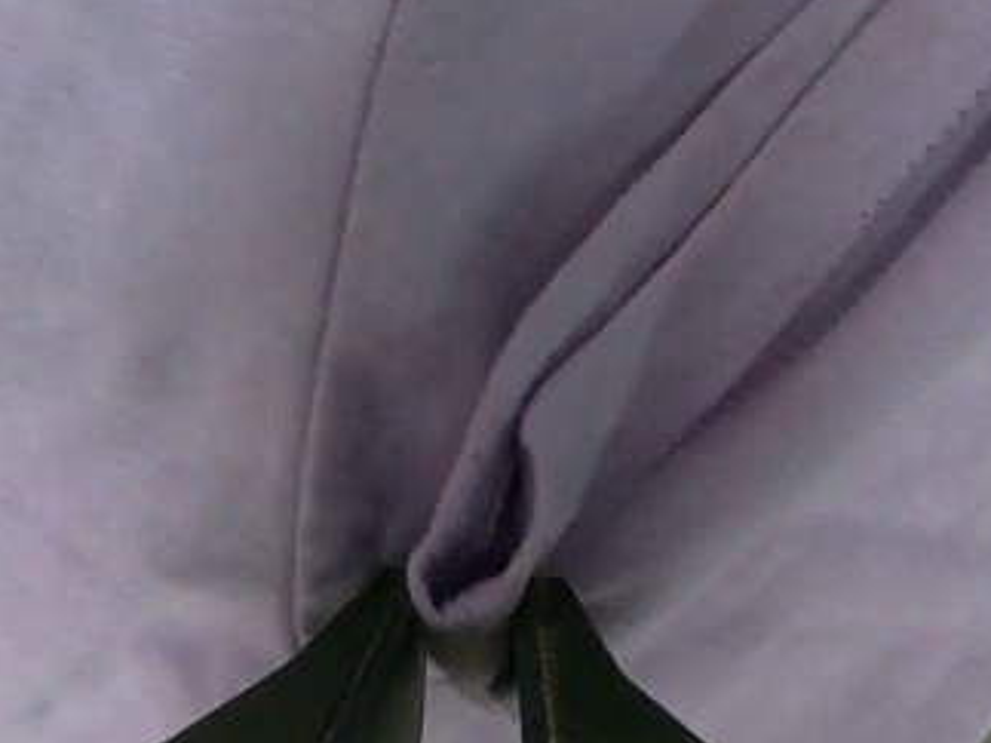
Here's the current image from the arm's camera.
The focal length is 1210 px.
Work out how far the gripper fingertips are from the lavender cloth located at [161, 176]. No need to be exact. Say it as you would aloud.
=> sixty-two millimetres
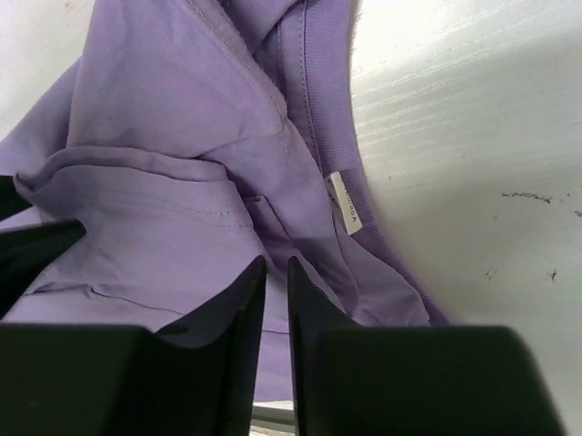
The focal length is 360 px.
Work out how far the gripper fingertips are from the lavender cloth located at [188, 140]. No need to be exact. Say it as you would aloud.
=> sixty-two millimetres
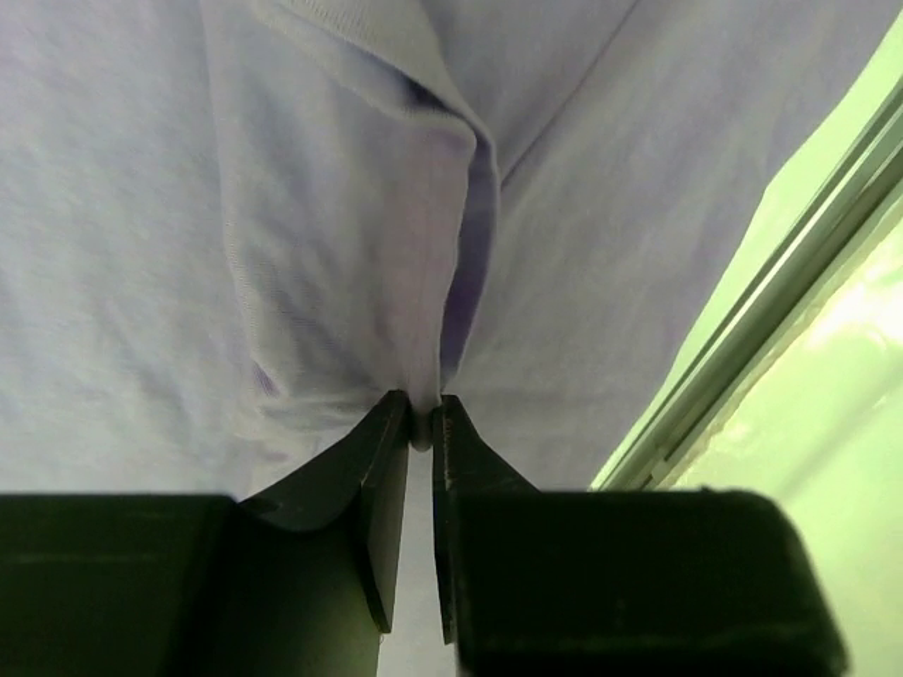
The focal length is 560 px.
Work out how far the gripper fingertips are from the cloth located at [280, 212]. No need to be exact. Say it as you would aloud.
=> sixty-two millimetres
